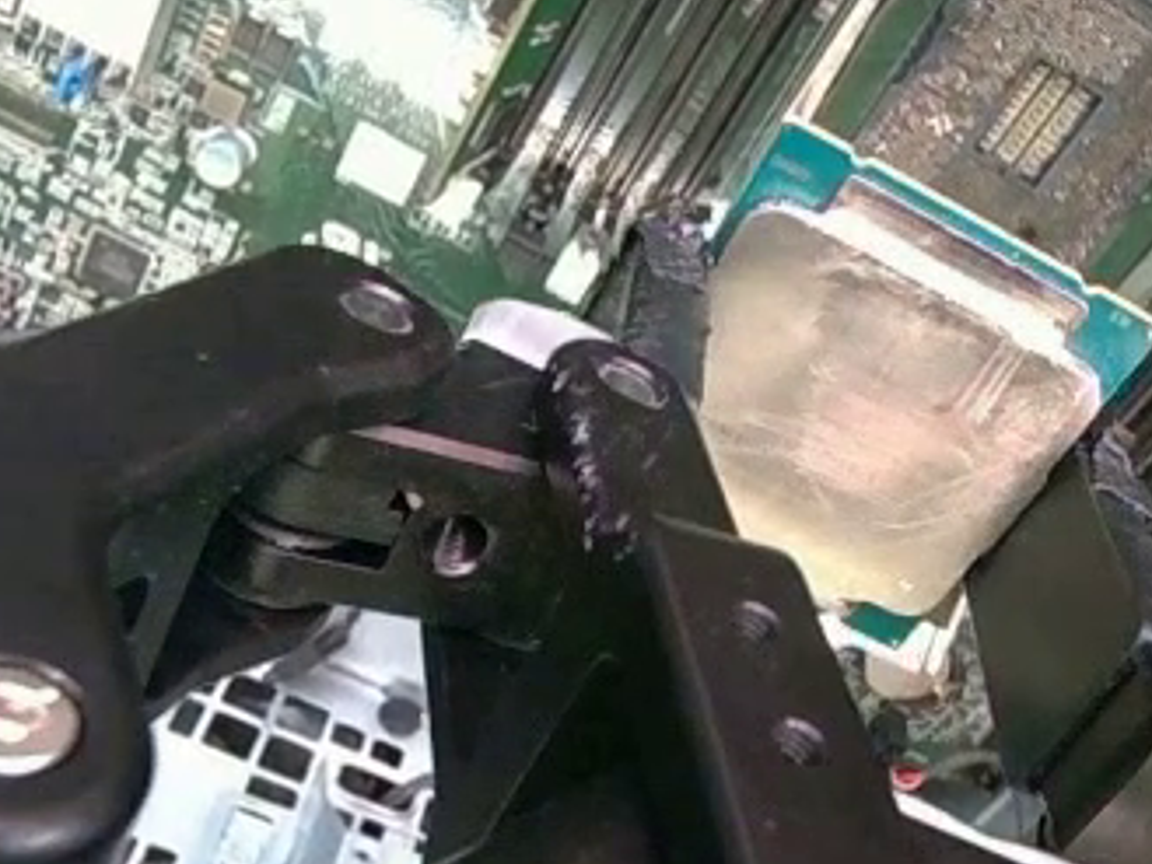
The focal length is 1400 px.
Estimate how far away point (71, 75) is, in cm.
23.9
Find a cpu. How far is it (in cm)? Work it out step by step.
Pixel: (894, 428)
Opposite edges: (709, 283), (1033, 491)
Span in pixels = √((1033 − 709)² + (491 − 283)²) = 385 px
Physical span ≈ 4.2 cm
Depth = focal length × physical span / span in pixels = 1400 × 4.2 / 385 = 15.3 cm
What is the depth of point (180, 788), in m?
0.29
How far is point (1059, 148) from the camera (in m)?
0.24
